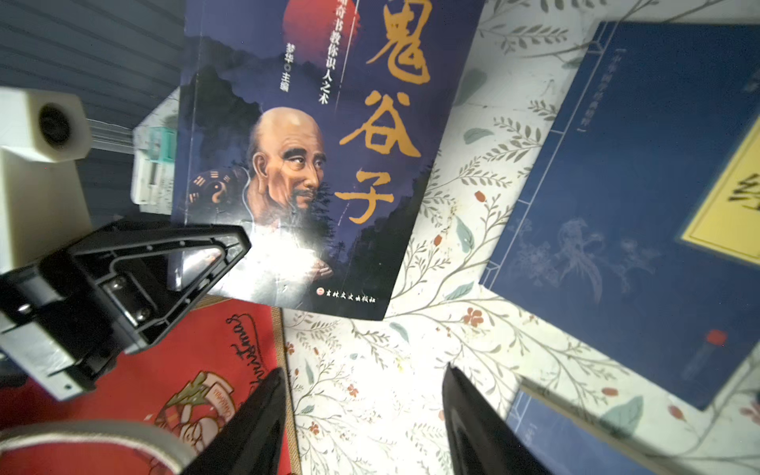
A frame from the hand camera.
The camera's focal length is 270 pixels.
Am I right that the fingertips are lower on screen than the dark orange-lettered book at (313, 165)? yep
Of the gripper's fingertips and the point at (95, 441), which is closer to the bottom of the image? the point at (95, 441)
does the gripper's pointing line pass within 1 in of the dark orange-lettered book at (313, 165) nope
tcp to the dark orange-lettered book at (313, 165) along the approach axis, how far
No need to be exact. 10 cm
